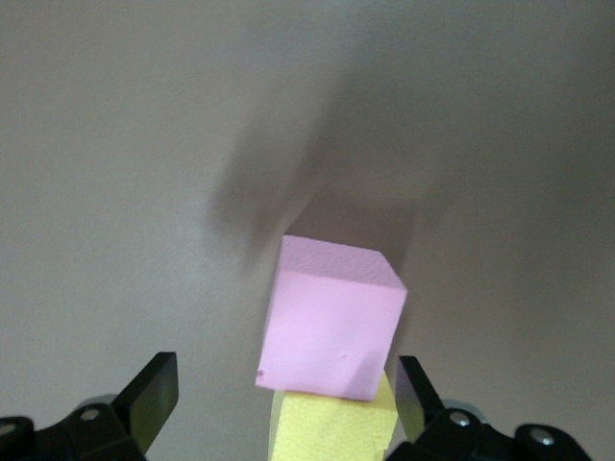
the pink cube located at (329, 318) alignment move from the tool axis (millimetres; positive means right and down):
+19, -23
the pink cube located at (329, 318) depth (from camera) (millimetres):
172
